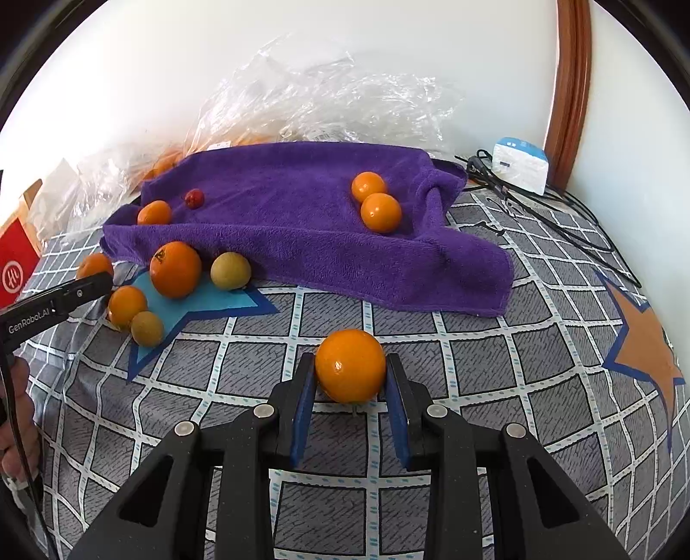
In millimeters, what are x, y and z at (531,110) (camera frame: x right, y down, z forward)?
(357, -362, 338)

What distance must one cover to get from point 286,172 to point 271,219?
11.5 cm

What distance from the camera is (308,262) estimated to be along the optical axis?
0.160 metres

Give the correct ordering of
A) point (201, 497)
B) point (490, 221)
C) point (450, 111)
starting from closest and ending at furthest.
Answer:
point (201, 497)
point (490, 221)
point (450, 111)

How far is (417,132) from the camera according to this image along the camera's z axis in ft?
1.128

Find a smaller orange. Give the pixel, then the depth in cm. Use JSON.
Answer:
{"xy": [350, 365], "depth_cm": 9.7}

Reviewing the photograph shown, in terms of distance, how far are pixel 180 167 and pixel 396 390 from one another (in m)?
0.378

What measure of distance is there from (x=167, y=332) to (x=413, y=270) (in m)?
0.163

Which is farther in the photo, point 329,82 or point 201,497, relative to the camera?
point 329,82

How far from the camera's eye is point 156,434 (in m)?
0.097

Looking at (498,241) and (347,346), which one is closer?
(347,346)

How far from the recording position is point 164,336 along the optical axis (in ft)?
0.467

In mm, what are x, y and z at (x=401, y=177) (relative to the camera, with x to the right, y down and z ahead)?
(54, -124, 262)

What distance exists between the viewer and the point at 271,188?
266 mm

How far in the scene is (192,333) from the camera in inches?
5.75

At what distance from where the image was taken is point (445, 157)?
339mm

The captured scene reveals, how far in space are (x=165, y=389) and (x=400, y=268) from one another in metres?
0.152

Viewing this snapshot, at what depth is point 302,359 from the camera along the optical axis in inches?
4.15
